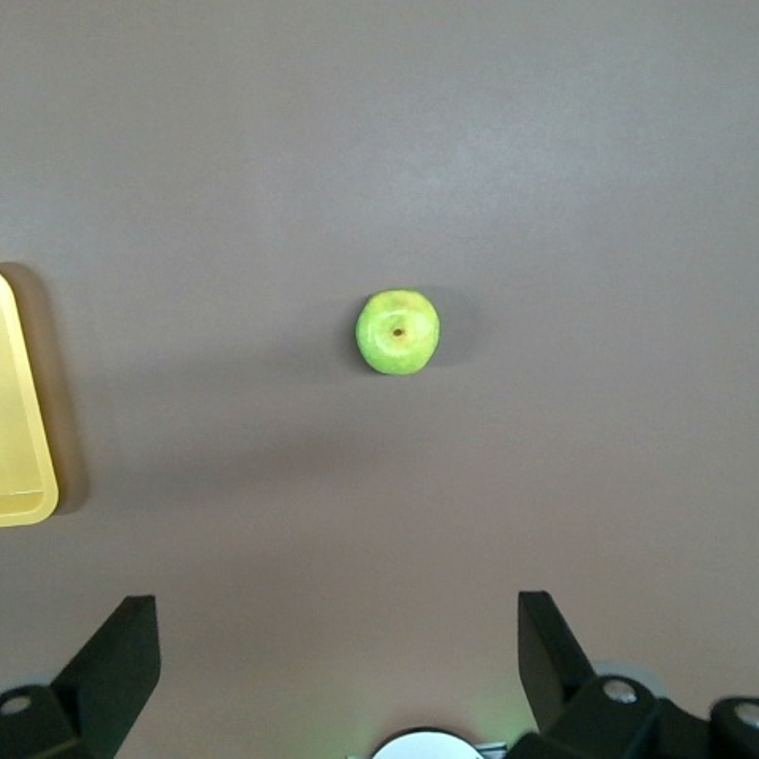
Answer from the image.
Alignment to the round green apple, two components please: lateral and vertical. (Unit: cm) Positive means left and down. -3.1, -6.7
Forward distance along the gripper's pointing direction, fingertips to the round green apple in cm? 38.2
